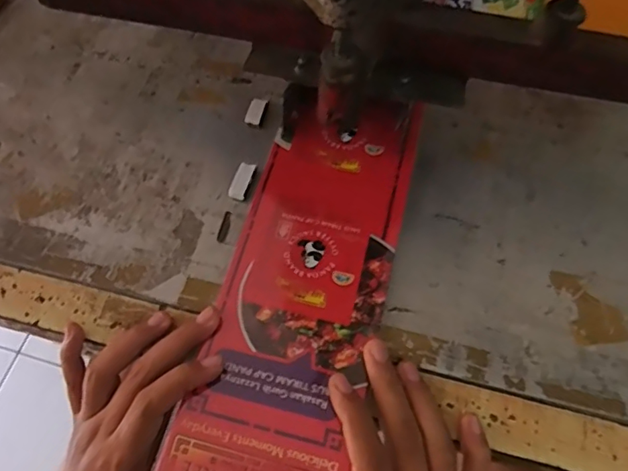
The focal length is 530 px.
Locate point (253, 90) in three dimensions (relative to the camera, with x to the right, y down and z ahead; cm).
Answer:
(-5.0, -11.8, 43.3)

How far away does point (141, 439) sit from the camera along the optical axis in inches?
11.84

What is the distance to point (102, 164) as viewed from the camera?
0.395 meters

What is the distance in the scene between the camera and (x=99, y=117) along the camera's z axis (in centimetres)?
41.7

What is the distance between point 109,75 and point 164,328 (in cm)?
23.7

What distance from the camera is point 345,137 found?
0.403 m

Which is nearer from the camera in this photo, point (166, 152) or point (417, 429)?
point (417, 429)

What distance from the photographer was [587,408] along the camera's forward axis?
0.312 meters

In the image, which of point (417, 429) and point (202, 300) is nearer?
point (417, 429)

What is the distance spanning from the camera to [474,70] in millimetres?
363

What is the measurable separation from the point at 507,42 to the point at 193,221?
24.0 cm

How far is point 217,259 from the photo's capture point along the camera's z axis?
0.355 meters

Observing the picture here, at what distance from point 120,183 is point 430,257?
0.756 feet

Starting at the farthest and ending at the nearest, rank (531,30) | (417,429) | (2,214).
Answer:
(2,214)
(531,30)
(417,429)

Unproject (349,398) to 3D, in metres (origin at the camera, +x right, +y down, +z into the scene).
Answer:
(0.020, 0.093, 0.297)

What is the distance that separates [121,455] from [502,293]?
0.255m

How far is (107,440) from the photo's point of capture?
0.308 m

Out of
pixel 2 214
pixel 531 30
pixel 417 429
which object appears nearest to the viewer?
pixel 417 429

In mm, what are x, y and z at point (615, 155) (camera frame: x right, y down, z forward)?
(224, -59, 403)

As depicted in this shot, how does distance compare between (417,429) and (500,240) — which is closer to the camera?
(417,429)

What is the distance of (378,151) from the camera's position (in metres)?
0.398

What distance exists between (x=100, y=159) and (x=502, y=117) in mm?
311

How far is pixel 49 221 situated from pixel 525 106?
0.372 m
